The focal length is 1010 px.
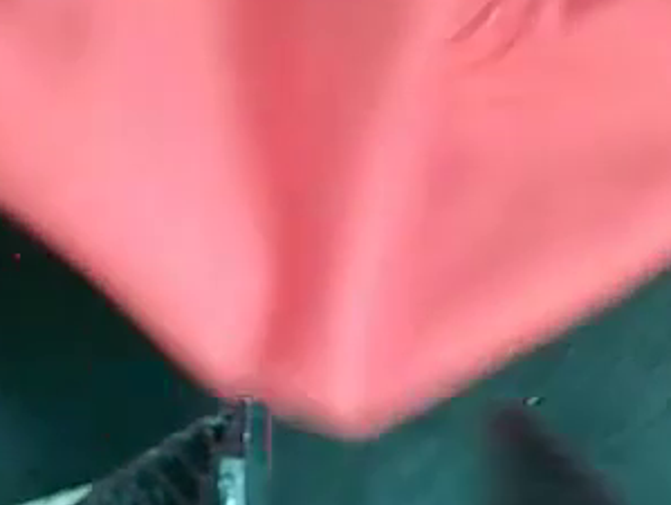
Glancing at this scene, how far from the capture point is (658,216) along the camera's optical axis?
0.725ft

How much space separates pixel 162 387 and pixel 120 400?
0.036 ft

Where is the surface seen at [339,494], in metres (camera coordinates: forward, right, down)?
(0.249, 0.001, 0.060)

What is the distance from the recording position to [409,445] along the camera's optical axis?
9.63 inches

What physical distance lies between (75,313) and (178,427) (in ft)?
0.121

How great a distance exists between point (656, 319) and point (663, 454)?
0.119 ft

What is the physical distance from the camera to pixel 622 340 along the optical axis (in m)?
0.235

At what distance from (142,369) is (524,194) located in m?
0.096

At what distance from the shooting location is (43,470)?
24.6 centimetres

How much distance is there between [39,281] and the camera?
0.228m

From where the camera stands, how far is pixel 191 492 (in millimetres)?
118

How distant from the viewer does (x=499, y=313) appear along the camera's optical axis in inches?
8.90

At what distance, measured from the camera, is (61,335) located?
0.763ft

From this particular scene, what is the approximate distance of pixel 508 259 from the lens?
223mm

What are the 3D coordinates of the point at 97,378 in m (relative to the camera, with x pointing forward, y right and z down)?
(0.237, -0.056, 0.030)

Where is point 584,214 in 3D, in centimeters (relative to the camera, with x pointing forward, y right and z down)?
(22.1, 5.4, -0.8)
